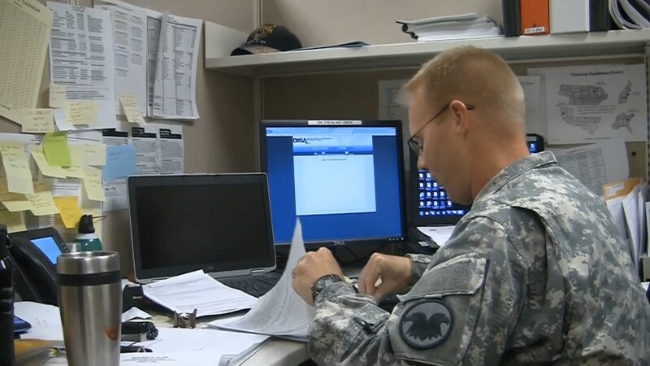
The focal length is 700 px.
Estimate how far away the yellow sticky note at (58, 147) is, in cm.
148.4
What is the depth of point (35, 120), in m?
1.444
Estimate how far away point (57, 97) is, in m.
1.487
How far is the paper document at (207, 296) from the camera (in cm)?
145.9
